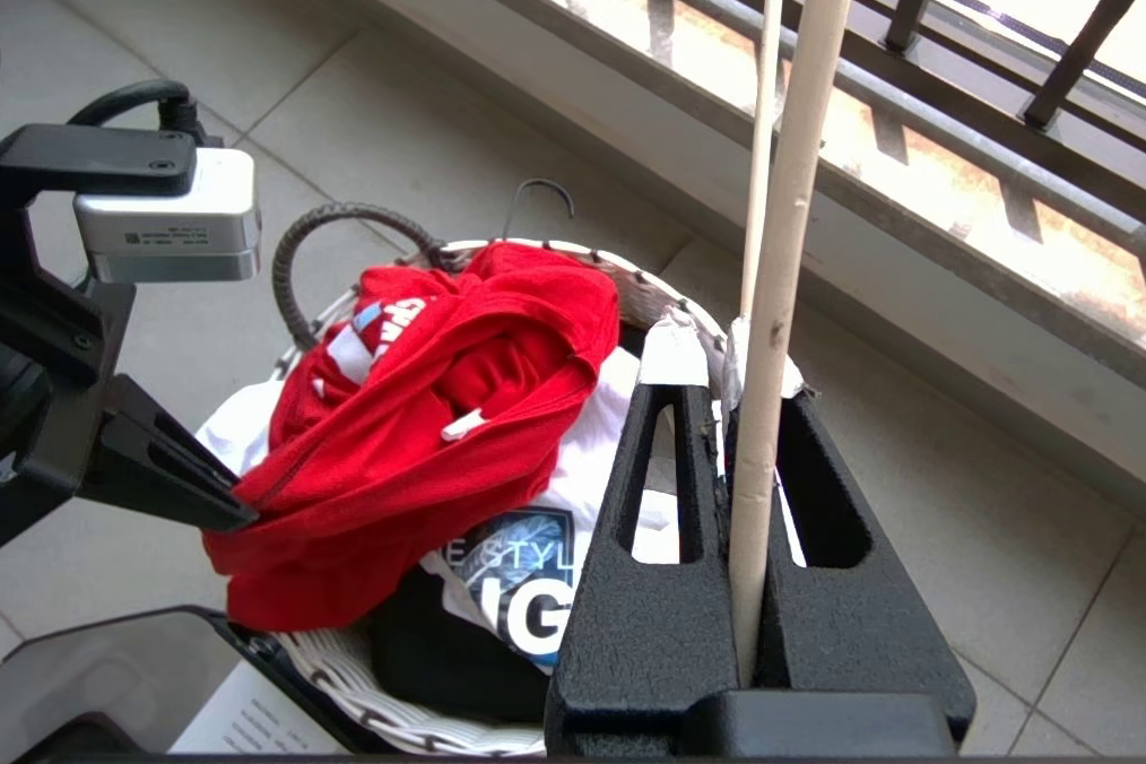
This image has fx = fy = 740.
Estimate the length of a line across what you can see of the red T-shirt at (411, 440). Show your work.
Real size ≈ 28.7 cm
Edge pixels: (312, 629), (516, 244)
Apparent size = √((516 − 312)² + (629 − 244)²) = 436 px
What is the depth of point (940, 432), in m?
0.82
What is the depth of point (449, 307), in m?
0.45
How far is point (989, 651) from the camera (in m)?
0.75
